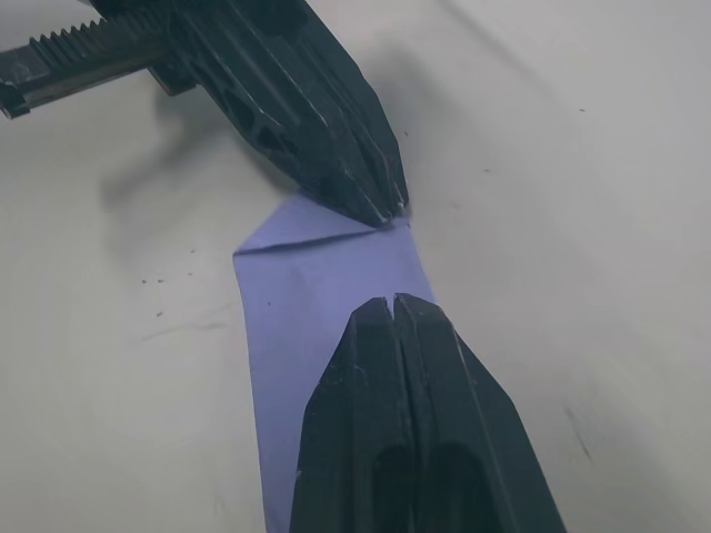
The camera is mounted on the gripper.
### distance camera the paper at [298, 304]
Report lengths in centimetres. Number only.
11

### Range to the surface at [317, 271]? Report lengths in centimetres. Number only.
11

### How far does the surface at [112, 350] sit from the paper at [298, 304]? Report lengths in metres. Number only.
0.05

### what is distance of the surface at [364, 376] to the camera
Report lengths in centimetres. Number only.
7

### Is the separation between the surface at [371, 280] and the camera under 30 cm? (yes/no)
yes

